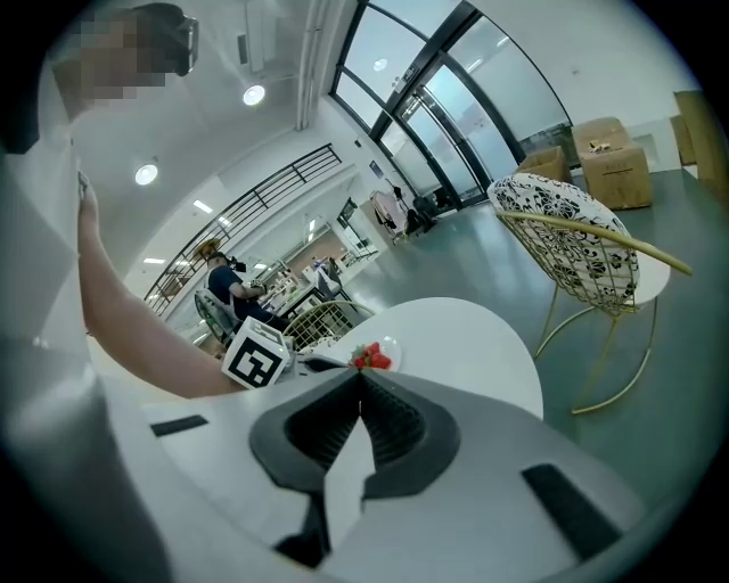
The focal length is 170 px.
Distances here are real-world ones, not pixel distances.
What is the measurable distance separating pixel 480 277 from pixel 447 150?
8.790 ft

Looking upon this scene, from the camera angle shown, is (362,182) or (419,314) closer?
(419,314)

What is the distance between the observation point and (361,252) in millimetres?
5471

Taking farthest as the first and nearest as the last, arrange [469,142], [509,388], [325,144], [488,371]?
[325,144]
[469,142]
[488,371]
[509,388]

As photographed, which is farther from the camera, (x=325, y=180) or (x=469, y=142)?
(x=325, y=180)

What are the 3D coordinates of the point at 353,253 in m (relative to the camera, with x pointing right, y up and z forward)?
(-0.311, 1.086, 5.509)

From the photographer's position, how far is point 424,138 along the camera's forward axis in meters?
2.67

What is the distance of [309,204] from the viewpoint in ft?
14.09

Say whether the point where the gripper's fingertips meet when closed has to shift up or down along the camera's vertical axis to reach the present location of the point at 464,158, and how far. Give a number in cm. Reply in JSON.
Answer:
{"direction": "up", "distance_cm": 235.1}

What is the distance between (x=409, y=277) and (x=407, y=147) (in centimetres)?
299.3

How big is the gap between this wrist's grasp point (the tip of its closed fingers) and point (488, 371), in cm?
17.7

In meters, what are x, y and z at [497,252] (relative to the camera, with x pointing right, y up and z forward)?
(1.460, 0.377, 1.584)

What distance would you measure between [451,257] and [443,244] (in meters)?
0.58

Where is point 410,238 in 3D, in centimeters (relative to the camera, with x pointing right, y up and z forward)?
(116.8, 119.1, 407.9)

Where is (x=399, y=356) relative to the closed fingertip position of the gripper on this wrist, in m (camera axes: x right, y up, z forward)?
(0.069, -0.068, 0.175)

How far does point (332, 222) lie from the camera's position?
5.38 metres

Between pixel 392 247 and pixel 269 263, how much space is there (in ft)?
11.35

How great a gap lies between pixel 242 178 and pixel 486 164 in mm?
5581

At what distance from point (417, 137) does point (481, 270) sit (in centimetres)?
309.2

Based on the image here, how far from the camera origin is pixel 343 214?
5.32 m

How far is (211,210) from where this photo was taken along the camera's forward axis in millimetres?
3447

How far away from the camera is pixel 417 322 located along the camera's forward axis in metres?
0.34

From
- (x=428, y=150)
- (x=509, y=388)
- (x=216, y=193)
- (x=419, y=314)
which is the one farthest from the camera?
(x=216, y=193)

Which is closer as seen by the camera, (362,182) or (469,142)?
(469,142)

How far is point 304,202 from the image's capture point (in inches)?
162.66

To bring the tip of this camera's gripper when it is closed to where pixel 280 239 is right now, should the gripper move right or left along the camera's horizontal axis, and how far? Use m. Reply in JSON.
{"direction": "left", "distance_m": 2.323}

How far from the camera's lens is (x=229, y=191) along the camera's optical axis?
139.07 inches
